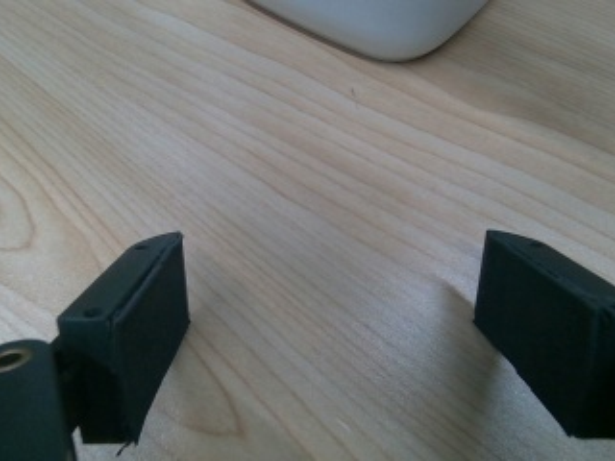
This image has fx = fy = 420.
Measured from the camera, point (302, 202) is 12.2 centimeters away.
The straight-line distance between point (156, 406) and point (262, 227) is 5.2 centimeters.
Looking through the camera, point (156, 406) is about 9.4 centimeters away.
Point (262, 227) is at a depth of 11.8 centimeters.
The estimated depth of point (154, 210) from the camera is 12.0 centimeters.
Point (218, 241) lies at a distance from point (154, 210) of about 2.2 centimeters.
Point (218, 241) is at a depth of 11.6 centimeters.
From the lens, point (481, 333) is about 10.5 centimeters away.
